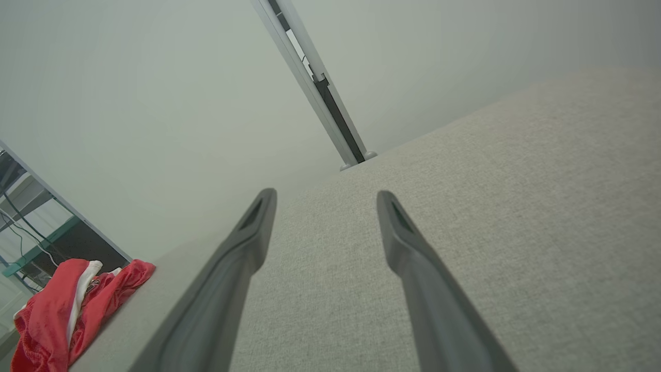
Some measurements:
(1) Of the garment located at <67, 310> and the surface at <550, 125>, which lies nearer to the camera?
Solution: the surface at <550, 125>
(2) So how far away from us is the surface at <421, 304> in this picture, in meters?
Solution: roughly 0.066 meters
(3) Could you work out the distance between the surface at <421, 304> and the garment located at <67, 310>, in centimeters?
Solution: roughly 61.0 centimeters
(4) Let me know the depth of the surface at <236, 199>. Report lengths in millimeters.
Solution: roughly 852 millimeters
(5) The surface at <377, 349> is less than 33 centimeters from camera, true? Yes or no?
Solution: yes
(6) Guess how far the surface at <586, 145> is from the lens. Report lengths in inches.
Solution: roughly 8.9 inches
